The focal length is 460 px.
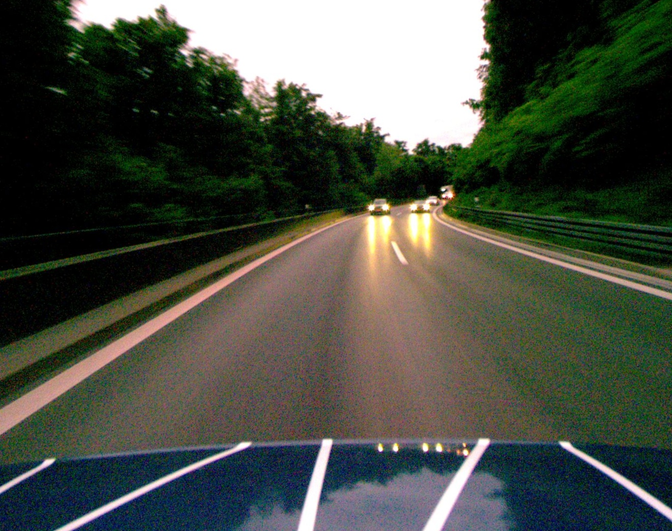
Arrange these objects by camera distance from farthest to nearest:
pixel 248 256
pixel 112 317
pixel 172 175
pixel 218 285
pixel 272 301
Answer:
pixel 172 175 > pixel 248 256 > pixel 218 285 > pixel 272 301 > pixel 112 317

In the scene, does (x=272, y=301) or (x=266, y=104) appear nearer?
(x=272, y=301)

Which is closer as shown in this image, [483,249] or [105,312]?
[105,312]

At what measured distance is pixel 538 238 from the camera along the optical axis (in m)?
15.6

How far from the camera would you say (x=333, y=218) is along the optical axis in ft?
122

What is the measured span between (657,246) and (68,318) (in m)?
10.8

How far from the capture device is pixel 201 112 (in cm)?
3684

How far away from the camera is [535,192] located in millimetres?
23576

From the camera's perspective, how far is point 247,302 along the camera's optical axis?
7939 mm

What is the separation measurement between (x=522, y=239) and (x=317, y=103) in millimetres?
57606

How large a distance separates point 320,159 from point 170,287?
2157 inches

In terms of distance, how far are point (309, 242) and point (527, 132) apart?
1266cm

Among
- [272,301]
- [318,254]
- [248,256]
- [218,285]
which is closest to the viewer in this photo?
[272,301]

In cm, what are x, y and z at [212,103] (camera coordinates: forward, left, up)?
(4555, 1280, 1647)

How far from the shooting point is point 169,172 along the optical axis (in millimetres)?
22297

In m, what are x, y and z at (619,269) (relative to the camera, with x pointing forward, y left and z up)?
(10.00, -5.97, -0.05)

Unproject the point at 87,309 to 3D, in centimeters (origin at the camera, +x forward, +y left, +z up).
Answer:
(634, 339, -59)

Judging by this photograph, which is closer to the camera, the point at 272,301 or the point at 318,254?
the point at 272,301

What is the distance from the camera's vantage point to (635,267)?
991 cm

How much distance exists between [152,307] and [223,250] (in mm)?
5417

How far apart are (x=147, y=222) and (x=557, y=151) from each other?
56.9 ft

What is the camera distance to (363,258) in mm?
13531

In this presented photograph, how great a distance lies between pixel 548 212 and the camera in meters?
18.2
